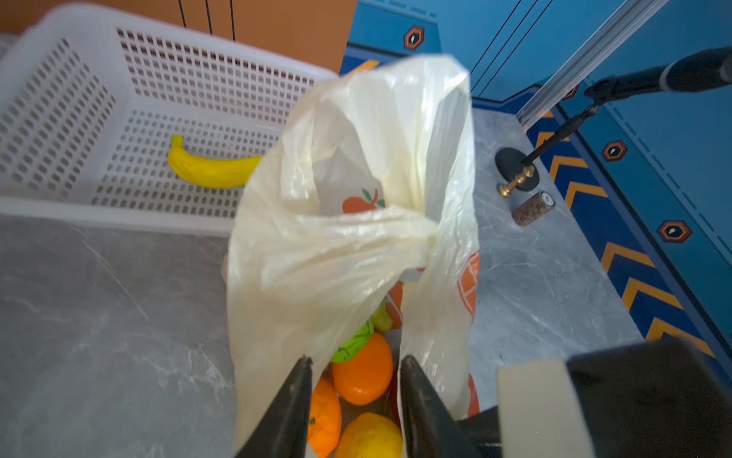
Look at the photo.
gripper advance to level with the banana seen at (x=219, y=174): 27.3 centimeters
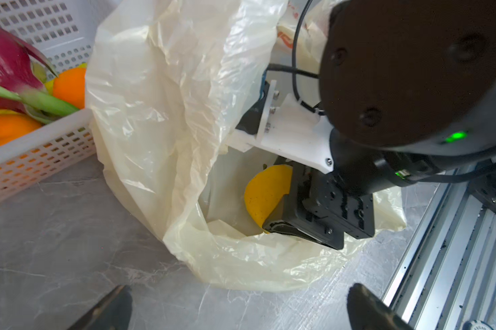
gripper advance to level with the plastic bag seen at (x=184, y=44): 7.6 centimeters
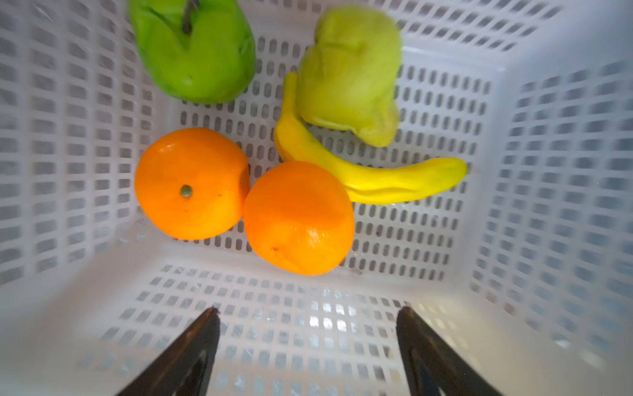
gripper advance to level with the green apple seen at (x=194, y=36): 8.4 centimeters
